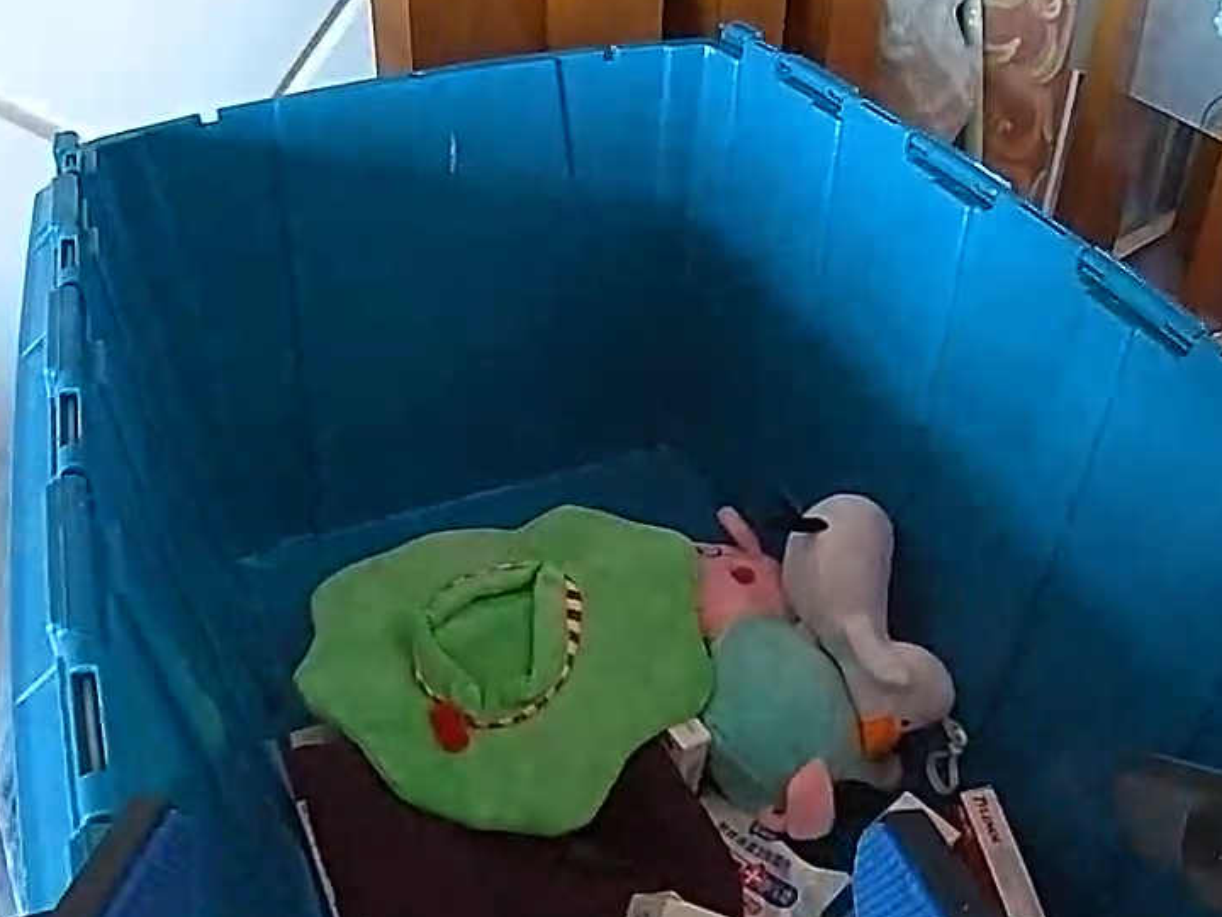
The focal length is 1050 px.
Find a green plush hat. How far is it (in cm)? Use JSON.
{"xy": [498, 668], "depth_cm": 49.1}
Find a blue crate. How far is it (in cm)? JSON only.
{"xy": [667, 284], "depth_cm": 63.0}
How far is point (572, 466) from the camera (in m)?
0.693
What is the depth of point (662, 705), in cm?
47.1
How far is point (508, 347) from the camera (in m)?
0.624
